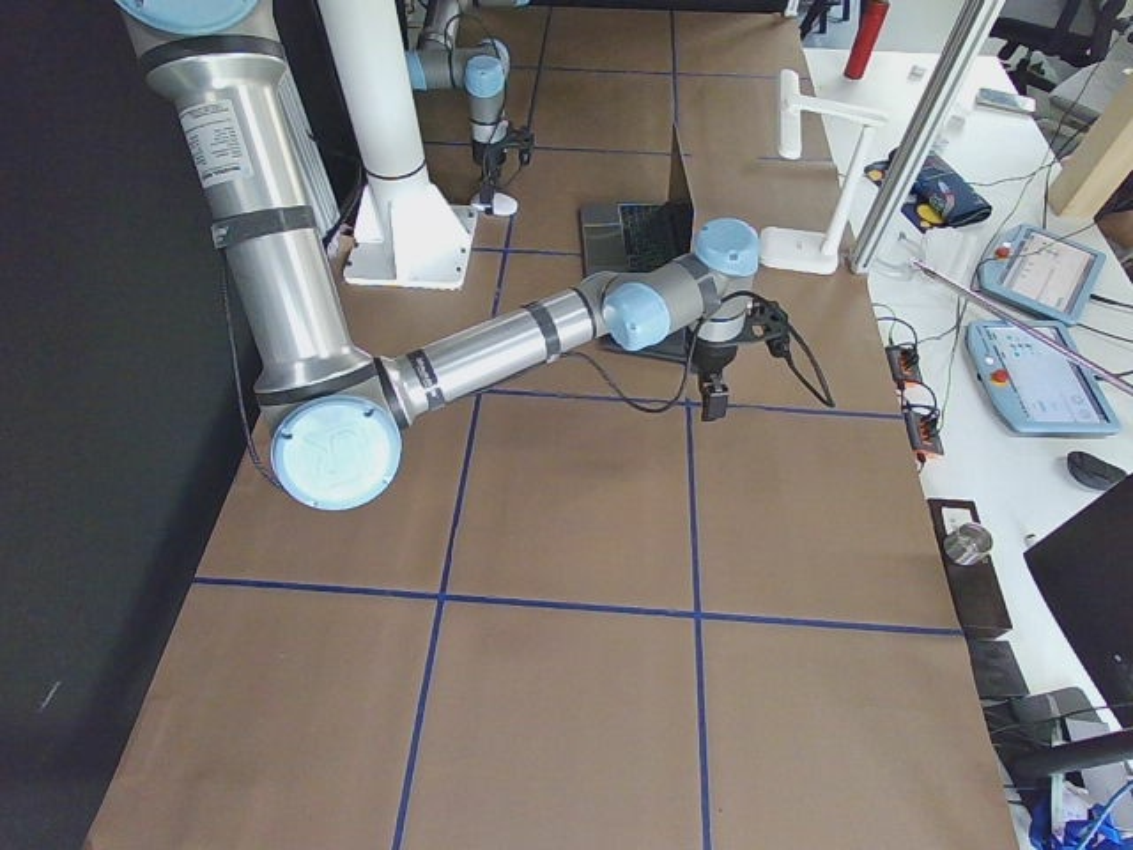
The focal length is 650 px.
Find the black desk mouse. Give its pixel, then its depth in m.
(1086, 468), 1.248 m
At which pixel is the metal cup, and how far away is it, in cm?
(971, 542), 108.8 cm
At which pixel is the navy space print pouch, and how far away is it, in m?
(935, 199), 1.728 m
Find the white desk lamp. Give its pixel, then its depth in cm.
(783, 250), 145.0 cm
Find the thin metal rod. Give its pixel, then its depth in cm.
(988, 301), 151.5 cm
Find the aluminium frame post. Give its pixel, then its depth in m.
(960, 61), 1.054 m
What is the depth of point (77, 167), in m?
0.825
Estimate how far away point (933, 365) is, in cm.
142.3
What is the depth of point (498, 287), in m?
1.408
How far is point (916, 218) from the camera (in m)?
1.711
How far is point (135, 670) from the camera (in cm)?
105.5
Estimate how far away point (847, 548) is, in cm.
107.0
